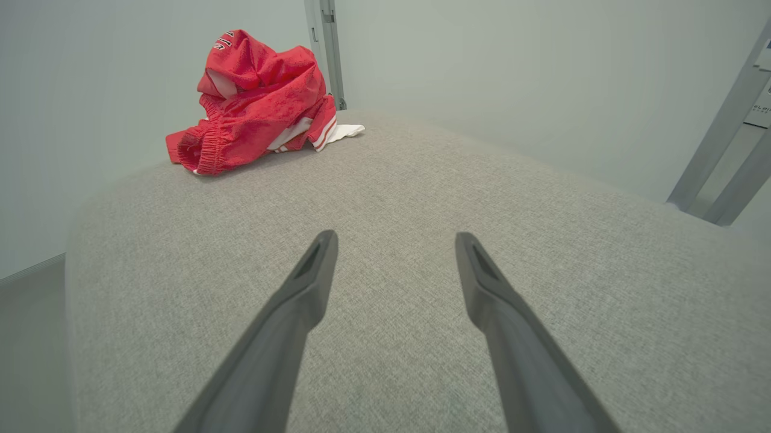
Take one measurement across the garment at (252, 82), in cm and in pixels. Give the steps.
Real size ≈ 14.1 cm
Edges: (240, 30), (268, 152)
Apparent size = √((268 − 240)² + (152 − 30)²) = 125 px
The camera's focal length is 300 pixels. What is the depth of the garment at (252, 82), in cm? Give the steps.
Depth = focal length × real size / apparent size = 300 × 14.1 / 125 = 33.8 cm
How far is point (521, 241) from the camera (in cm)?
23.0
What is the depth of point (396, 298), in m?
0.19
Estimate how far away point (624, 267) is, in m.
0.21
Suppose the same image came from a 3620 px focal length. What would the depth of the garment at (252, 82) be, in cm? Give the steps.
Depth = focal length × real size / apparent size = 3620 × 14.1 / 125 = 408.3 cm
